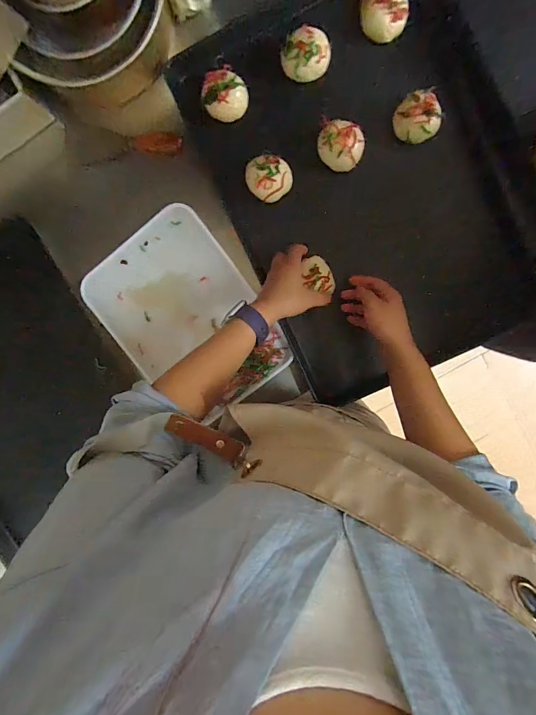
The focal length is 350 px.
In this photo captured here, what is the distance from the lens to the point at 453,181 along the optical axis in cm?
59.2

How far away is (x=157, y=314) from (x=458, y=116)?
0.578 meters

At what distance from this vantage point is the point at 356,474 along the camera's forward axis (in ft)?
0.794

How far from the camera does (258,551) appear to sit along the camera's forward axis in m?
0.192

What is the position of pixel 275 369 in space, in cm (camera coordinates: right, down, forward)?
(1.2, 2.0, 59.0)

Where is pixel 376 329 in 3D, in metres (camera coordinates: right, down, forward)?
(0.145, -0.037, 0.468)

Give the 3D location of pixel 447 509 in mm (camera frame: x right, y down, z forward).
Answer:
(114, 96, 222)

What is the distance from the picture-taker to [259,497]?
231 mm

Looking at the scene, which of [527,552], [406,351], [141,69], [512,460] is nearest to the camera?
[527,552]

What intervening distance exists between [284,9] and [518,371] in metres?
1.384

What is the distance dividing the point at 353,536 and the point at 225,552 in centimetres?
7.6

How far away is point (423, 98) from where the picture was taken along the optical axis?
511mm

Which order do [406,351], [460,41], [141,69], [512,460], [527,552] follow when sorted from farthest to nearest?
[512,460]
[141,69]
[460,41]
[406,351]
[527,552]

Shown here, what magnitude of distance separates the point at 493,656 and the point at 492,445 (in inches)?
60.00

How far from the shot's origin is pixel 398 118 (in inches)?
20.93

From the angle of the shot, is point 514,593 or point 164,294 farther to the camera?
point 164,294

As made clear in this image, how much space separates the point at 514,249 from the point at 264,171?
42.3cm

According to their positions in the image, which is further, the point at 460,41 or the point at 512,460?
the point at 512,460

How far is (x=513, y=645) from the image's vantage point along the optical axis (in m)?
0.164

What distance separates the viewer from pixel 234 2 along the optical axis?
0.529 m

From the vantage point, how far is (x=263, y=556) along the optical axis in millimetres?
190

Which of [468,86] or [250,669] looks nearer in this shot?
[250,669]

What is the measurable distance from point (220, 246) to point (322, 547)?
0.482 m
